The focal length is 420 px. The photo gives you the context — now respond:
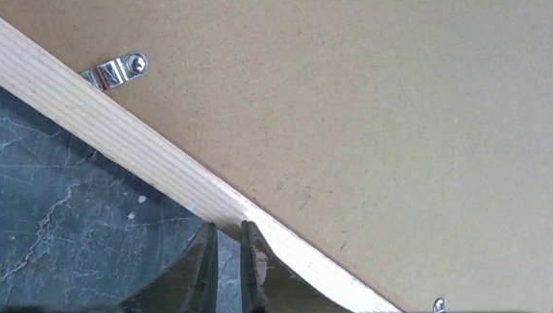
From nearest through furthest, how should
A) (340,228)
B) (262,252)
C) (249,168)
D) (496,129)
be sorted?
(262,252)
(249,168)
(340,228)
(496,129)

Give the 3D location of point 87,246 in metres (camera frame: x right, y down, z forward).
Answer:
(-0.069, 0.033, 0.143)

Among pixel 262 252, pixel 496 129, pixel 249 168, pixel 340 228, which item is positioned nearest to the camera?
pixel 262 252

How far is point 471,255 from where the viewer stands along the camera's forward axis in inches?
9.10

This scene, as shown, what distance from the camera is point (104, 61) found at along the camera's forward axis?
0.128m

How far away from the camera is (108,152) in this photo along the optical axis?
12.4 cm

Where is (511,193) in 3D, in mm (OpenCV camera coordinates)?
(125, 20, 236)

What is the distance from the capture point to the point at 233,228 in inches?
5.87

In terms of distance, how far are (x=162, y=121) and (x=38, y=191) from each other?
48 mm

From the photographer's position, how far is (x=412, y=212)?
8.04 inches

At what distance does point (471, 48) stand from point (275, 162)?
0.360 feet

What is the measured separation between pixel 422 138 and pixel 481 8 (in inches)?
2.51

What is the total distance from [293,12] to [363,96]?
4.7cm

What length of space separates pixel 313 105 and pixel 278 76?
0.019m

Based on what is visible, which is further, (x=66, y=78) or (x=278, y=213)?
(x=278, y=213)

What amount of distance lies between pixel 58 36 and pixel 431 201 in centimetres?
17.6

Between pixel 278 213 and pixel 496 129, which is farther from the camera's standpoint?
pixel 496 129

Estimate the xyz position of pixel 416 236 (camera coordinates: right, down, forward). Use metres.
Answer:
(0.067, 0.039, 0.209)

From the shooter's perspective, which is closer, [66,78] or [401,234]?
[66,78]

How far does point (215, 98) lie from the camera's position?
5.83 inches

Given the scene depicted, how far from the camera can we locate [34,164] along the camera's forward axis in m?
0.131

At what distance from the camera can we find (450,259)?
0.224 meters

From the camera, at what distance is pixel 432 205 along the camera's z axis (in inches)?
8.26
